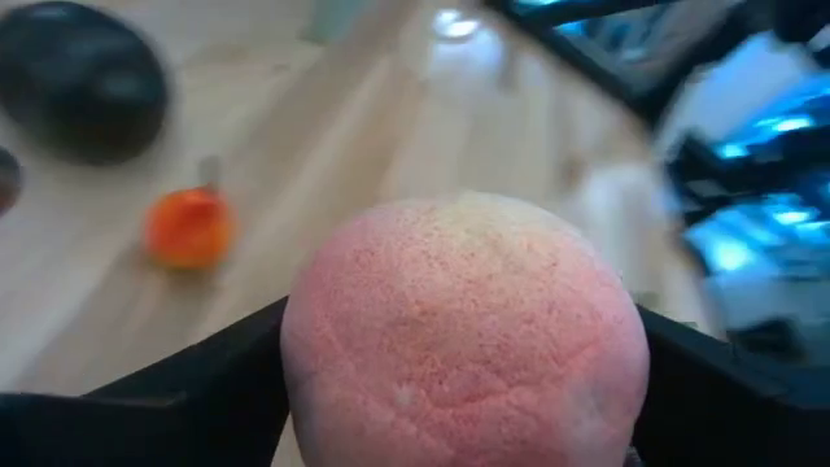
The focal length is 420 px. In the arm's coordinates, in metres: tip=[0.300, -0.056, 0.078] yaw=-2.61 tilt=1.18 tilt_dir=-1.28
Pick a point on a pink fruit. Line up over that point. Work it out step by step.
Pink fruit: pixel (464, 350)
Spot straight below the gripper: (332, 421)
Gap right in the image ≈ -0.020 m (as if seen from straight overhead; perspective puts the point's pixel right of the landing spot)
Gap up in the image ≈ -0.030 m (as if seen from straight overhead; perspective puts the point's pixel above the landing spot)
Image right, in the arm's axes = (cos(yaw), sin(yaw)) = (cos(-2.61), sin(-2.61)) = (-0.862, -0.507)
Image up, in the arm's axes = (-sin(yaw), cos(yaw)) = (0.507, -0.862)
Move = gap right × image right + gap up × image up = -0.020 × (-0.862, -0.507) + (-0.030) × (0.507, -0.862) = (0.002, 0.036) m
Target = tip + move = (0.300, -0.056) + (0.002, 0.036) = (0.302, -0.020) m
Distance to move = √(0.002² + 0.036²) = 0.036 m
Already lined up (within 0.02 m)? 0.036 ≥ 0.02, so no
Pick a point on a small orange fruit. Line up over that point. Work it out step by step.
Small orange fruit: pixel (188, 228)
Spot straight below the gripper: (332, 421)
Gap right in the image ≈ -0.075 m
Gap up in the image ≈ 0.046 m
Image right, in the arm's axes = (cos(yaw), sin(yaw)) = (cos(-2.61), sin(-2.61)) = (-0.862, -0.507)
Image up, in the arm's axes = (-sin(yaw), cos(yaw)) = (0.507, -0.862)
Move = gap right × image right + gap up × image up = -0.075 × (-0.862, -0.507) + 0.046 × (0.507, -0.862) = (0.088, -0.002) m
Target = tip + move = (0.300, -0.056) + (0.088, -0.002) = (0.388, -0.058) m
Distance to move = √(0.088² + (-0.002)²) = 0.088 m
Already lined up (within 0.02 m)? 0.088 ≥ 0.02, so no
